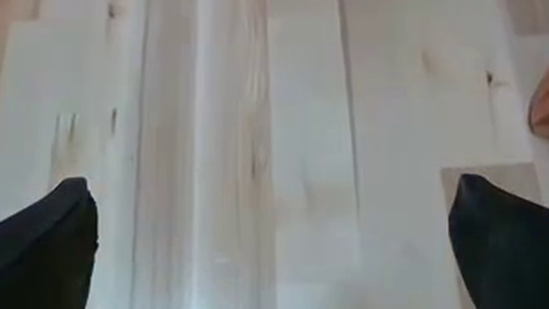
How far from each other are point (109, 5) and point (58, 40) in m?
0.041

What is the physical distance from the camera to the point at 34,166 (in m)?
0.320

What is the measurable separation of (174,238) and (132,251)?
0.024m

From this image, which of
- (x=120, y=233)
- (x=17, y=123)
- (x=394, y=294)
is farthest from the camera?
(x=17, y=123)

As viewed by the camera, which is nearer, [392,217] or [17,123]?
[392,217]

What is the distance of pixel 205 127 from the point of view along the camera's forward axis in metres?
0.319

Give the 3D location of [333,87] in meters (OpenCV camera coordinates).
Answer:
(0.033, -0.038, 0.320)

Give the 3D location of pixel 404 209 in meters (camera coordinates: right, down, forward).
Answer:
(0.066, 0.027, 0.294)

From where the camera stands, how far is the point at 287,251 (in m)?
0.292

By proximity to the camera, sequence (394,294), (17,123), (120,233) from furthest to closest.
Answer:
(17,123), (120,233), (394,294)

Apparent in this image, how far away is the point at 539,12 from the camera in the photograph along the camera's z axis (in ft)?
1.064

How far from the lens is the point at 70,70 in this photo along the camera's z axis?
33.9 centimetres

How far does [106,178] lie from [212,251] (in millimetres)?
76

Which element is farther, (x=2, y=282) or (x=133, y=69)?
(x=133, y=69)

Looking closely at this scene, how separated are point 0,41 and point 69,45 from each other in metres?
0.051

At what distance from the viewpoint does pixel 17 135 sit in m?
0.327

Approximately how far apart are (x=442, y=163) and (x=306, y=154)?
0.071 meters

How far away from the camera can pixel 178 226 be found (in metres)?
0.301

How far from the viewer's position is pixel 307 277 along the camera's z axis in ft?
0.941

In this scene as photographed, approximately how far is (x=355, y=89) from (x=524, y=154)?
0.092 meters

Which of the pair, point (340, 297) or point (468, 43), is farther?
point (468, 43)

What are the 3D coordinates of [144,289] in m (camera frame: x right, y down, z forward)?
(-0.069, 0.071, 0.291)

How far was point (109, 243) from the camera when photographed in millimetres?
301
